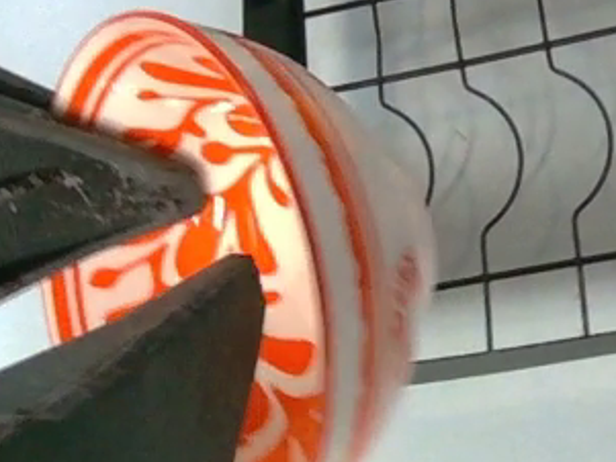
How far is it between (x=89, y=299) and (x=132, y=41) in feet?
0.249

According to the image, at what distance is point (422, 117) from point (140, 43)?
0.173 metres

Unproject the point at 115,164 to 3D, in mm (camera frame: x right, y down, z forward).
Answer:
(-43, -16, 216)

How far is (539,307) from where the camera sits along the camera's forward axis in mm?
312

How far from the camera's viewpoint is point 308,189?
0.552 feet

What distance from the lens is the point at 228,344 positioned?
0.453 ft

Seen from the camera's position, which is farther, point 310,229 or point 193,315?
point 310,229

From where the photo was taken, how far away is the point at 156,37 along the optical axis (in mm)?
193

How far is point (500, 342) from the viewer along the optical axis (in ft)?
1.037

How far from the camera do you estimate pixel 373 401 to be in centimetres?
18.0

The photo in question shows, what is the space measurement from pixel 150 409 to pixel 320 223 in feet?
0.212

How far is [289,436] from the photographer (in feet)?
0.574

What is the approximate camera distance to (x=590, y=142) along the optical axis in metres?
0.319

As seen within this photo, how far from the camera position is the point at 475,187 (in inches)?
13.18

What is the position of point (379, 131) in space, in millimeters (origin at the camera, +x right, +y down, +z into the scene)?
(30, -40, 358)

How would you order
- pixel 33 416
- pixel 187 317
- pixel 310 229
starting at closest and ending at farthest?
pixel 33 416 → pixel 187 317 → pixel 310 229

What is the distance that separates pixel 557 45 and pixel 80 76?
0.195 m

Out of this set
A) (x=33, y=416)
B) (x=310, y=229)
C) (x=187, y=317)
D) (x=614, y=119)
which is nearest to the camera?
(x=33, y=416)

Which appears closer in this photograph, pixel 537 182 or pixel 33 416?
pixel 33 416

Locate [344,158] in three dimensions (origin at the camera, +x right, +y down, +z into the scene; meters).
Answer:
(0.008, -0.014, 0.176)

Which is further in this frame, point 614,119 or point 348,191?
point 614,119

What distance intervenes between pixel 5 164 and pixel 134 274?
0.151 ft

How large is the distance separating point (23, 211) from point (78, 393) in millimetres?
130
